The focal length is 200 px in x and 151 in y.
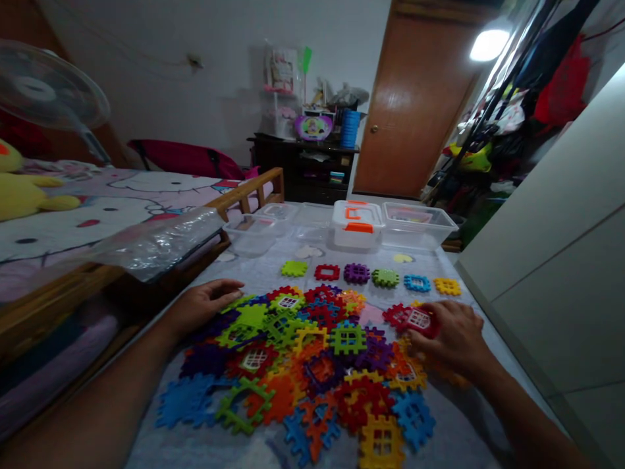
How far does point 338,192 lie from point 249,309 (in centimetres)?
173.7

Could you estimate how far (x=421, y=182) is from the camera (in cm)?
243.7

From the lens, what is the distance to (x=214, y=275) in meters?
0.477

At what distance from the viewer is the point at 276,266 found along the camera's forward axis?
1.652 feet

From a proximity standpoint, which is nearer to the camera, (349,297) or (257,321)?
(257,321)

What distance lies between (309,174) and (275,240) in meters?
1.596

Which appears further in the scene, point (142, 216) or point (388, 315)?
point (142, 216)

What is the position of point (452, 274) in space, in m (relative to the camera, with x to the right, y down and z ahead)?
(0.366, 0.138, 0.488)

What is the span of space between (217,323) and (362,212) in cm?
46.7

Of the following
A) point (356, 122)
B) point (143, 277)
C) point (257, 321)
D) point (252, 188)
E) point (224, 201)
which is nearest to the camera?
point (257, 321)

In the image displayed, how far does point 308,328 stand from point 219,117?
8.565 feet

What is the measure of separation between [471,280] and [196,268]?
4.390 feet

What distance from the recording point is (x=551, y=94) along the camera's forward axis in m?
0.880

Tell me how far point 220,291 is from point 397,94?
2.559 metres

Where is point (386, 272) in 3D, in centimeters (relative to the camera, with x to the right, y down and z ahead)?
(17.3, 11.6, 45.3)

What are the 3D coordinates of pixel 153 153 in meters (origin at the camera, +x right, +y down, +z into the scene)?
(-0.839, -0.582, 1.237)

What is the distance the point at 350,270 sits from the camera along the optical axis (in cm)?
45.6

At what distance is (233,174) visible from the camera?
132.4cm

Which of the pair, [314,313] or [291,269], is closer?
[314,313]

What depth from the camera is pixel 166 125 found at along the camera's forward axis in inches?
81.63

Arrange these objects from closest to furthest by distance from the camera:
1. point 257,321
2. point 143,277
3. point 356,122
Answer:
point 257,321
point 143,277
point 356,122

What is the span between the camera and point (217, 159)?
1208mm

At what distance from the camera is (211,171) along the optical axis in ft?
4.114
